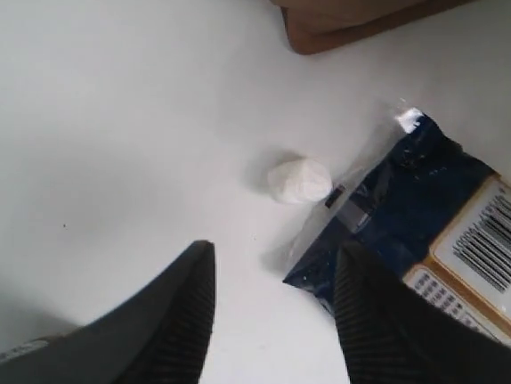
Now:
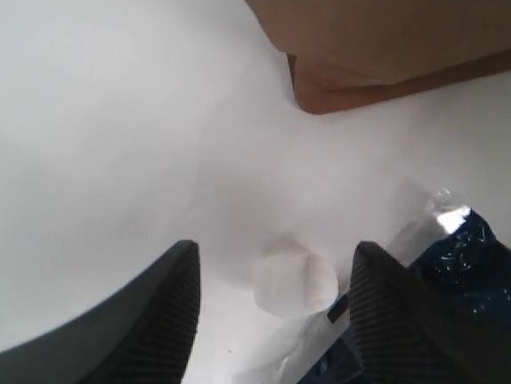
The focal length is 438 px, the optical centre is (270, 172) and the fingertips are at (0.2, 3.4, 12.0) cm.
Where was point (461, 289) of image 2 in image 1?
[418, 171]
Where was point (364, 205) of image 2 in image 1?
[346, 118]
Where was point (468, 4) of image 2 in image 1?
out of view
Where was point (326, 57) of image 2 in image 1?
[310, 6]
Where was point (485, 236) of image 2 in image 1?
[435, 133]
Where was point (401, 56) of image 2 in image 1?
[365, 1]
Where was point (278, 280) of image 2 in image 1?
[286, 181]
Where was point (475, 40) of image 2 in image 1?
out of view
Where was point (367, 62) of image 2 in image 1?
[340, 8]
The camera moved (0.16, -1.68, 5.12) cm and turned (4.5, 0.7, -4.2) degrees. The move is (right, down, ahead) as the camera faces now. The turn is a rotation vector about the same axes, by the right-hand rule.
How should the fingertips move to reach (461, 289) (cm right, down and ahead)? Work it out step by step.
In image 1: (418, 171)
Lens distortion: small
Without the rotation = (418, 171) rotated by (-4.5, -0.7, 4.2) degrees = (411, 216)
Parallax in y = 216 − 289 = -73 px
Pixels from centre = 216 − 172 = 44 px
Depth = (focal length × move down − pixels from centre × move ahead) / parallax = (438 × (-1.68) − 44 × 5.12) / (-73) = (-735.84 − 225.28) / (-73) = -961.12 / (-73) = 13.2 cm
Right of the camera = (x − centre x) × depth / focal length = (461 − 270) × 13.2 / 438 = 5.8 cm
Down from the camera = (y − centre y) × depth / focal length = (289 − 172) × 13.2 / 438 = 3.5 cm
From the fingertips = (right, down, depth) − fingertips = (5.8, 3.5, 13.2) − (0.2, 3.4, 12.0) = (5.6, 0.1, 1.2) cm
Between the fingers? no
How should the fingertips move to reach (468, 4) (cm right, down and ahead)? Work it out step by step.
In image 1: out of view, so can't triangulate
Depth ≈ 11.4 cm
Right of the camera = (x − centre x) × depth / focal length = (468 − 270) × 11.4 / 438 = 5.2 cm
Down from the camera = (y − centre y) × depth / focal length = (4 − 172) × 11.4 / 438 = -4.4 cm
From the fingertips = (right, down, depth) − fingertips = (5.2, -4.4, 11.4) − (0.2, 3.4, 12.0) = (5.0, -7.8, -0.6) cm
Between the fingers? no
